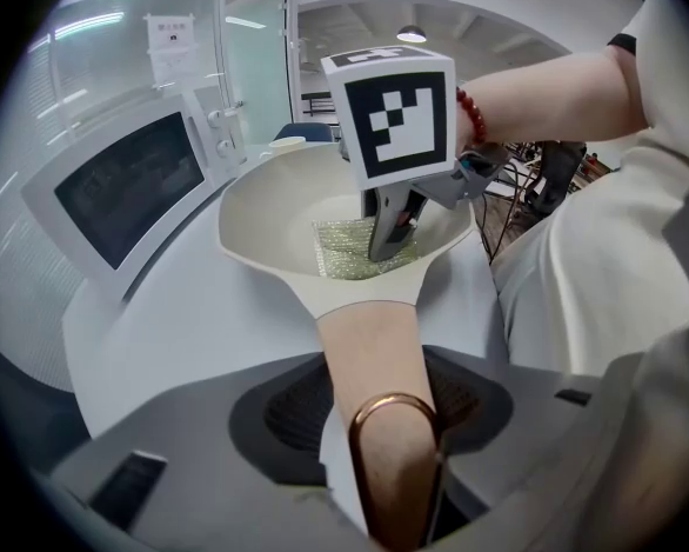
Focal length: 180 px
Q1. Find the distance between pixel (x=305, y=145) and pixel (x=278, y=168).
(A) 0.21 metres
(B) 0.14 metres
(C) 0.30 metres
A1. B

Q2. Which one's further back, pixel (x=266, y=350) or pixel (x=258, y=131)?
(A) pixel (x=266, y=350)
(B) pixel (x=258, y=131)
A2. B

Q3. What's the straight distance from pixel (x=238, y=292) over to pixel (x=218, y=251)?
(A) 0.17 metres
(B) 0.10 metres
A3. B

Q4. depth of pixel (x=218, y=251)
(A) 0.73 metres
(B) 0.26 metres
(C) 0.44 metres
A4. B

